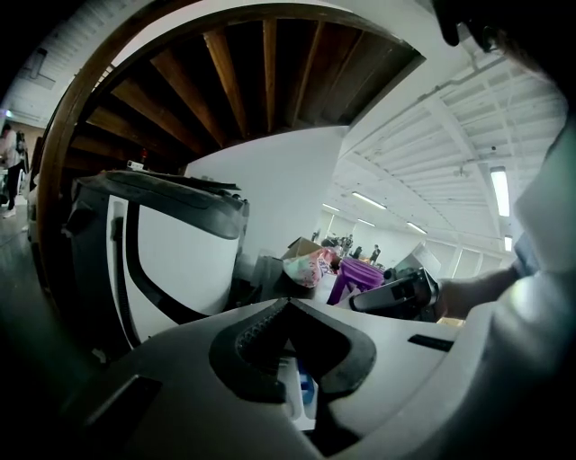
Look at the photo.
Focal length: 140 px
**From where this photo was taken, how far away is the spot at pixel (249, 153)?
[a] 292 cm
[b] 607 cm
[c] 141 cm
[d] 1259 cm**
c

**In three-dimensional space, how far apart are the spot at pixel (249, 153) and the spot at pixel (206, 286)?
[a] 151 cm
[b] 220 cm
[c] 320 cm
[d] 467 cm**
a

**Which one is more in the foreground, the spot at pixel (393, 170) or the spot at pixel (296, 202)?
[a] the spot at pixel (393, 170)
[b] the spot at pixel (296, 202)**
b

**what depth is the spot at pixel (178, 234) at
[a] 29 cm
[b] 148 cm
[c] 86 cm
[d] 50 cm**
a

**If you stretched a string from the spot at pixel (321, 299) straight to the spot at pixel (296, 202), how long would it be?
[a] 71 cm
[b] 130 cm**
b

**So which is further, the spot at pixel (206, 286) or the spot at pixel (348, 154)?
[a] the spot at pixel (206, 286)
[b] the spot at pixel (348, 154)**
b

